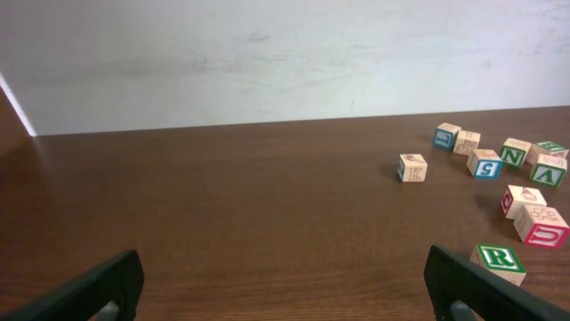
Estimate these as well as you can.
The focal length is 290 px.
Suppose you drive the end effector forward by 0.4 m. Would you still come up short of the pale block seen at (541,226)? No
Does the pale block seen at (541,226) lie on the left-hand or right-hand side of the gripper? right
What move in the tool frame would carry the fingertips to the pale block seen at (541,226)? 0.260 m to the right / 0.116 m down / 0.162 m forward
